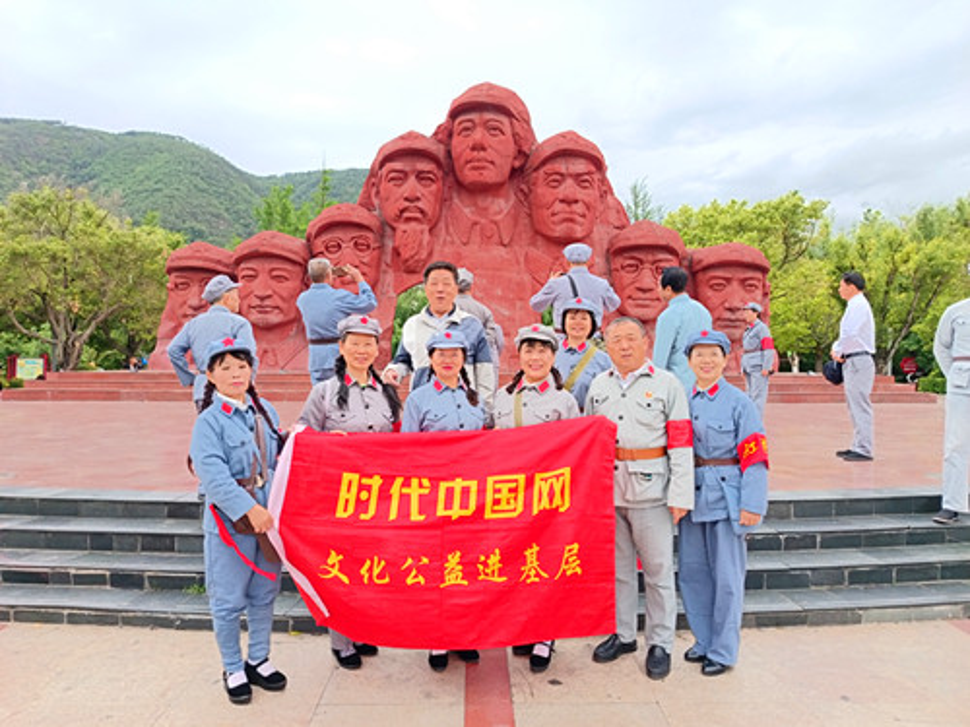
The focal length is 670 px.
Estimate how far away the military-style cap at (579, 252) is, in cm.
503.0
